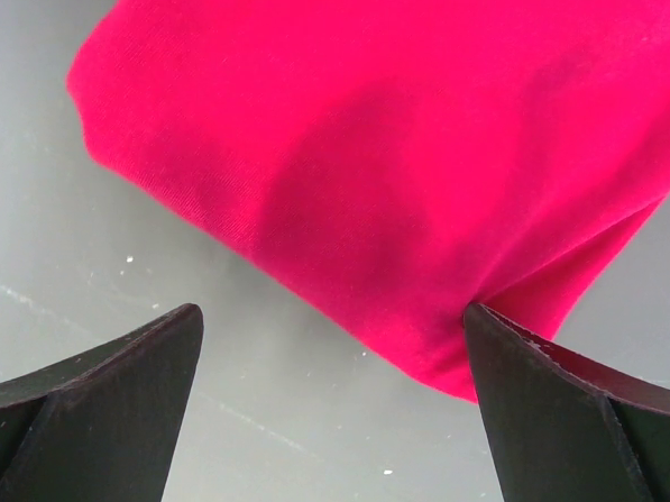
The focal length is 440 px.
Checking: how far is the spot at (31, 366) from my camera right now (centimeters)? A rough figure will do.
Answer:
19
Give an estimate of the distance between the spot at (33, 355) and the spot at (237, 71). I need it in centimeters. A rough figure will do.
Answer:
16
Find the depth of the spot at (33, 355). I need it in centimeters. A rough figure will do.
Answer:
19
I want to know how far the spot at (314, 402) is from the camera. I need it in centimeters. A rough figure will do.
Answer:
19
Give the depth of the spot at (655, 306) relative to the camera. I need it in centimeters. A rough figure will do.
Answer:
17
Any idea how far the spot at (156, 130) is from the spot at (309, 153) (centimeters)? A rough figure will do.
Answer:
4
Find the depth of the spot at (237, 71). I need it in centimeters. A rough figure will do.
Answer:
11
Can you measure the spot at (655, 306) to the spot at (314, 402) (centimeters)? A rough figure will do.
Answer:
14
